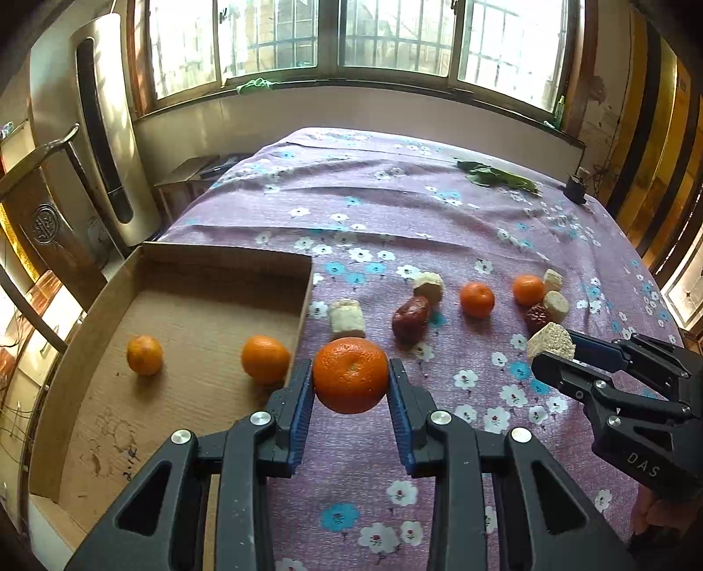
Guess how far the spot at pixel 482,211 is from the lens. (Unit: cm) 37cm
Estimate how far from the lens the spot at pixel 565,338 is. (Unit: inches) 5in
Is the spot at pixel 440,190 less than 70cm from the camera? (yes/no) Yes
